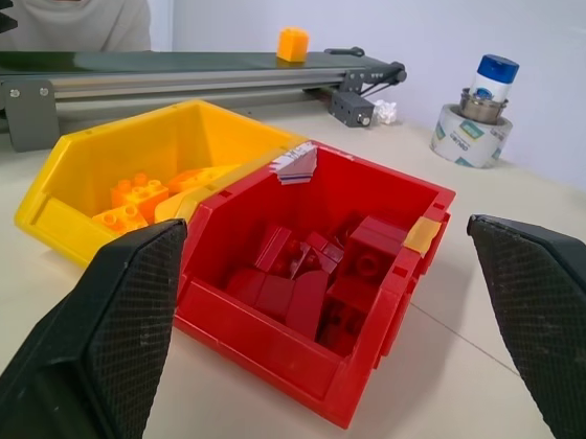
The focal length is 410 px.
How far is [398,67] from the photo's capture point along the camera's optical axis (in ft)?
2.40

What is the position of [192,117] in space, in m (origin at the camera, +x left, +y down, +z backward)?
(0.086, -0.087, -0.350)

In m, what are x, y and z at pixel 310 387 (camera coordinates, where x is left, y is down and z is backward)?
(-0.008, 0.073, -0.183)

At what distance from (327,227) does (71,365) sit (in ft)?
0.89

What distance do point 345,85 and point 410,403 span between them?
0.54 meters

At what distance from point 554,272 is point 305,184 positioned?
0.24 m

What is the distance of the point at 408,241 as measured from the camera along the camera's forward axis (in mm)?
224

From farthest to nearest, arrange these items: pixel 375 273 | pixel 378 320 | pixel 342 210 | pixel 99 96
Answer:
pixel 99 96
pixel 342 210
pixel 375 273
pixel 378 320

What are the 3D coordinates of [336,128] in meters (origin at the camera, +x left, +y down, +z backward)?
(-0.064, -0.136, -0.613)

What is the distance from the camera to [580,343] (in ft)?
0.22

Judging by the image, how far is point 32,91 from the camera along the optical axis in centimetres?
36.6

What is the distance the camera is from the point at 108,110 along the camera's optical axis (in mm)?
450

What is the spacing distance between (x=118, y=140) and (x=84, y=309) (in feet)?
0.82

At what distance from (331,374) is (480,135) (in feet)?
1.52

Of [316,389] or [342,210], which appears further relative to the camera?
[342,210]

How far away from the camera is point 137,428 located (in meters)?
0.07

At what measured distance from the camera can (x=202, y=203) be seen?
0.721ft

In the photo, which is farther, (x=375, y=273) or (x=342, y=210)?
(x=342, y=210)

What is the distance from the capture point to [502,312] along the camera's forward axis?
0.09 meters

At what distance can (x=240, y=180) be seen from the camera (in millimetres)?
251

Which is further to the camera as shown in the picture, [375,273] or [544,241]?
[375,273]

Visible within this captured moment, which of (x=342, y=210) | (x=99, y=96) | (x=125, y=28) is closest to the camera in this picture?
(x=342, y=210)

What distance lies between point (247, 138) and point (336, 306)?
0.17m
